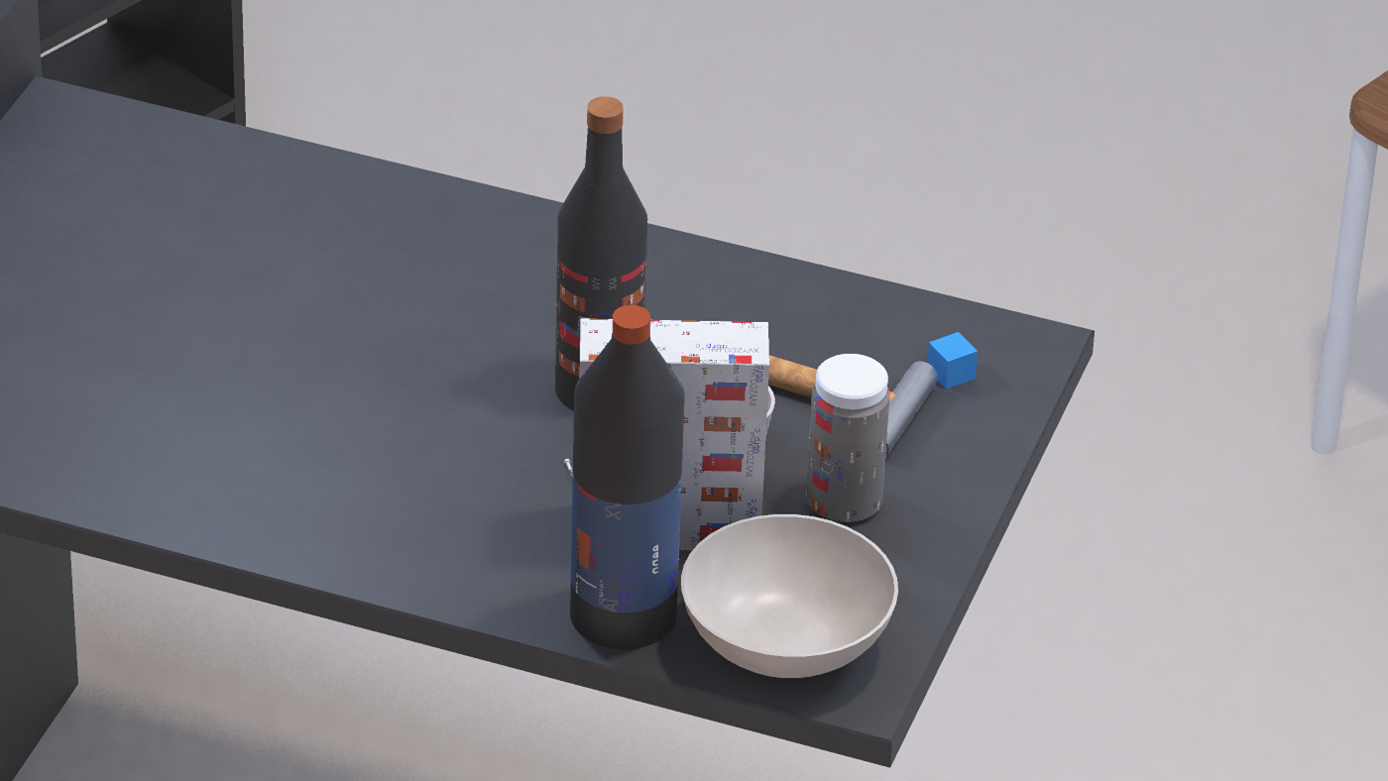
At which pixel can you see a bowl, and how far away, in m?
[788,594], 4.317 m

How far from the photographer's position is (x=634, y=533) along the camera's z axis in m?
4.190

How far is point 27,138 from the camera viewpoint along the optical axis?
188.70 inches

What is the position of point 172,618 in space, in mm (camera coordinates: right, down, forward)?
(-544, 238, 5445)

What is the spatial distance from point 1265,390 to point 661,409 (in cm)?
179.5

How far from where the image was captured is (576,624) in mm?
4281

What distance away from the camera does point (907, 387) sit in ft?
14.776

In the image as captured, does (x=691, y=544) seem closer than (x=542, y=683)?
Yes

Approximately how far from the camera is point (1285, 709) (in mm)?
5387

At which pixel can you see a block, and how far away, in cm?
[953, 360], 452.9 cm

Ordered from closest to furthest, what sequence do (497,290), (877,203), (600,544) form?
(600,544), (497,290), (877,203)

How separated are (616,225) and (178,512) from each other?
0.440 metres

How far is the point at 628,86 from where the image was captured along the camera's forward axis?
6.213m

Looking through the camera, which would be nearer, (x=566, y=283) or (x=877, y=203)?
(x=566, y=283)

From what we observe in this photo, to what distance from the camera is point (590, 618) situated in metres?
4.260

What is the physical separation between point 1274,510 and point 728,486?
1443mm

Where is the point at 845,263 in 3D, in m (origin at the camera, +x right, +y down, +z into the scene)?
(0.172, -0.145, 5.956)

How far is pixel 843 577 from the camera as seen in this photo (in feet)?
14.136

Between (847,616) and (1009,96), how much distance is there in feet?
6.615
